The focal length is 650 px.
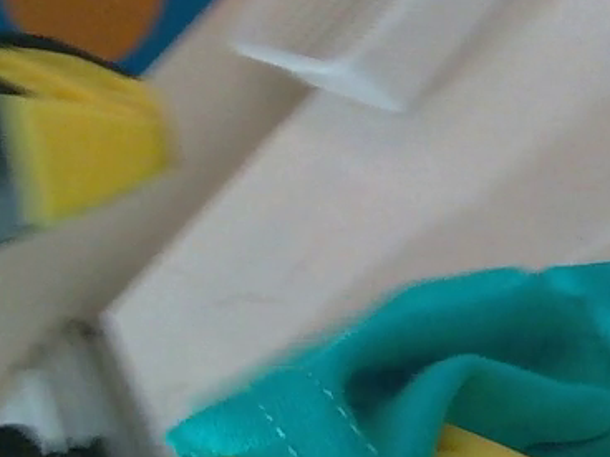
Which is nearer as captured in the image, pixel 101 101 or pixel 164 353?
pixel 101 101

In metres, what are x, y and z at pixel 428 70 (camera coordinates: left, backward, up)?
(-0.117, -0.604, 0.150)

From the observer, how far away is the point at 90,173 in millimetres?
179

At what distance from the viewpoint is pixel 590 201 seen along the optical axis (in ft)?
1.451

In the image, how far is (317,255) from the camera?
1.931 ft

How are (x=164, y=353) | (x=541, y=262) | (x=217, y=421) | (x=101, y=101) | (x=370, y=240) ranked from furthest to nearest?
(x=164, y=353)
(x=370, y=240)
(x=541, y=262)
(x=101, y=101)
(x=217, y=421)

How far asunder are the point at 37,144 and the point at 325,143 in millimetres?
520

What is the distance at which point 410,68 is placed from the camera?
1.927 feet

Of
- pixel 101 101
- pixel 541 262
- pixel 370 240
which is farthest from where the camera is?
pixel 370 240

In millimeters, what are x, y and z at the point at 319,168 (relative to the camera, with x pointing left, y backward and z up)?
(-16, -663, 62)

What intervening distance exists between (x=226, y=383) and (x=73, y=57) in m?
0.401

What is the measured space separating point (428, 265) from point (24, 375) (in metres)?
0.519

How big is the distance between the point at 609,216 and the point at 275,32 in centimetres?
45.1

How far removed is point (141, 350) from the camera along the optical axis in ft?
2.206

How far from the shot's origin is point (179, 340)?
2.109 feet

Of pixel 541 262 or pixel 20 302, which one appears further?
pixel 20 302

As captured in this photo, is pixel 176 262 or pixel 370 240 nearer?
pixel 370 240

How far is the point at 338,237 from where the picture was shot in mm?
586

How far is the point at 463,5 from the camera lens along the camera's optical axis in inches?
23.25

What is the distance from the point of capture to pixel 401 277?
20.15 inches

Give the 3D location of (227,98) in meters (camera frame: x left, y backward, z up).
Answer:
(0.091, -0.791, 0.156)

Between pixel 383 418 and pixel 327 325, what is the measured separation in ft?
1.482

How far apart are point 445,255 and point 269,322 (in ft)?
0.564
